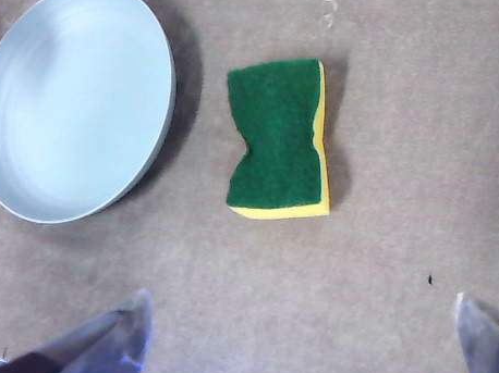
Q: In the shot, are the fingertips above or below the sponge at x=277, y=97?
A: below
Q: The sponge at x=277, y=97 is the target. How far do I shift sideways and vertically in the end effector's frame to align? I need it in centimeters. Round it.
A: left by 2 centimeters, up by 3 centimeters
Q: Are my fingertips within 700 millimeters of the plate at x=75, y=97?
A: yep
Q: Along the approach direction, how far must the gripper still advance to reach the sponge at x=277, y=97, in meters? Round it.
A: 0.21 meters
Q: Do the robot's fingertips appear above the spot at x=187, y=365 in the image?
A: yep
